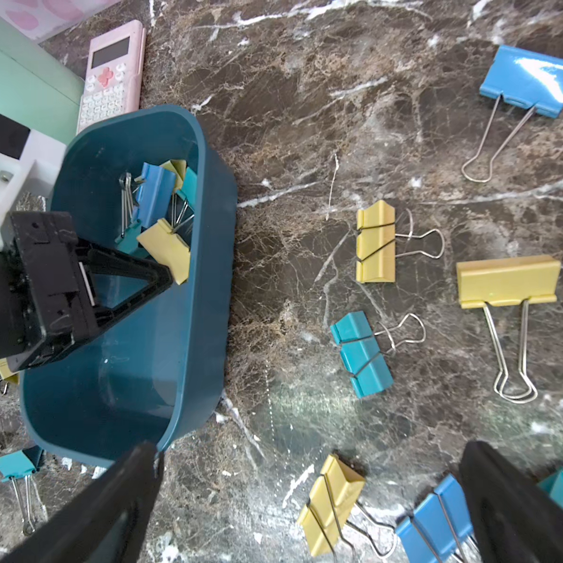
Compared with the fingertips, the blue clip at (438, 526) sits off to the side by 3.0 inches right.
To bring the tool in line with the yellow binder clip at (501, 282), nudge it right.
Going by the hand-eye camera, the hand must shift toward the blue clip at (438, 526) down.
